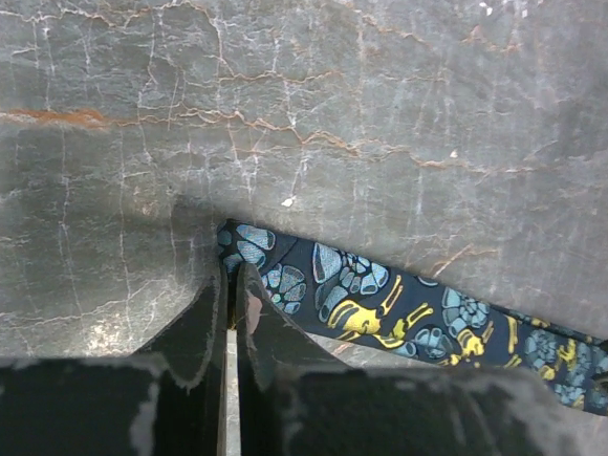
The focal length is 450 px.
The Euclidean distance from the gripper fingertips to the fabric seen at (353, 300) is 8.1 cm.
